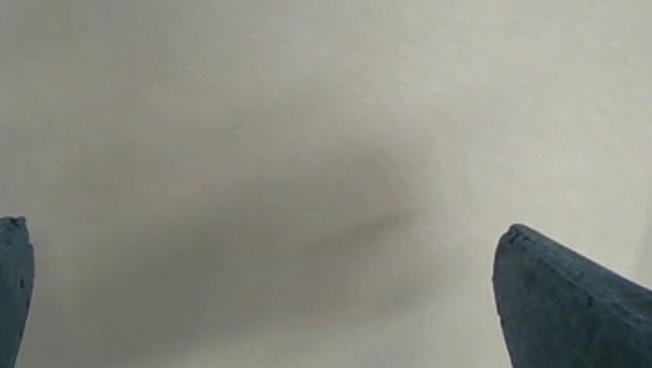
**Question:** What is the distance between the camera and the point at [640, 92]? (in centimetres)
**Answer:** Approximately 18.0 centimetres.

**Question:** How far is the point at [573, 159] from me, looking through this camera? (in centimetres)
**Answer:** It's 18.1 centimetres away.

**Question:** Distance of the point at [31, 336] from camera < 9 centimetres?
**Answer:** No.

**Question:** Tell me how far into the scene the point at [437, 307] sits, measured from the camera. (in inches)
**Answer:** Approximately 7.3 inches.

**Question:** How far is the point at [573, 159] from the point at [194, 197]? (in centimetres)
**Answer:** approx 8.6 centimetres

